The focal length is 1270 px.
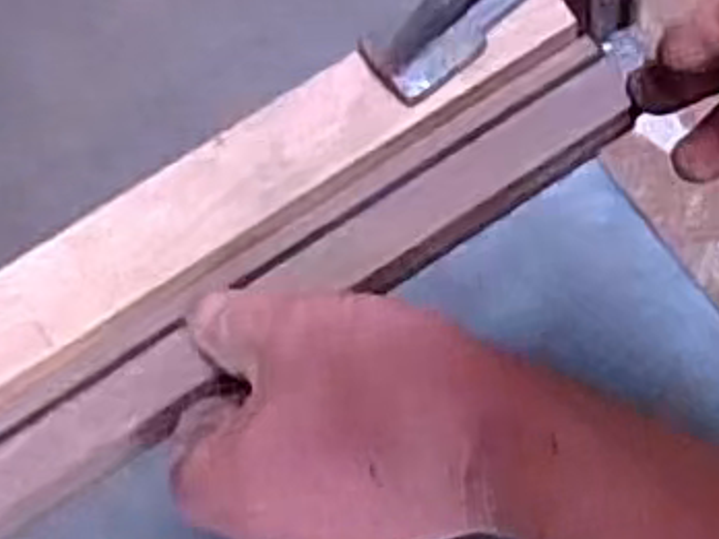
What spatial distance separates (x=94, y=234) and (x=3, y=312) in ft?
0.115

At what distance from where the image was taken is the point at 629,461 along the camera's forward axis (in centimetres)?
31.6

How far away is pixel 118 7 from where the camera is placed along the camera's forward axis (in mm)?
488

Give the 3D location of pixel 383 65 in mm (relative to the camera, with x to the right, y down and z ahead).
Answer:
(8, -65, 408)

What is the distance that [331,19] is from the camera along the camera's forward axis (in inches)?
18.27

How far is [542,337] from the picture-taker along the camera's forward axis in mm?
436

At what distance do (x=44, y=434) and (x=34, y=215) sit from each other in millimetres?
82

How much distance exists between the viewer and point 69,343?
41.2cm

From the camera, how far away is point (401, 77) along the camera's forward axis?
1.337ft

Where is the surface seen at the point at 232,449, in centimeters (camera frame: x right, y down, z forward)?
(-3.2, 4.8, 36.1)

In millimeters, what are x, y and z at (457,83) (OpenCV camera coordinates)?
(32, -60, 406)

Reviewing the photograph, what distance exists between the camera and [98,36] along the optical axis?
19.06 inches

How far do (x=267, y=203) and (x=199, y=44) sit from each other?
0.093m

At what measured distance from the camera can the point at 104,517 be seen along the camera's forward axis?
447mm

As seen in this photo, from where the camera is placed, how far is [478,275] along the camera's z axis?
441mm
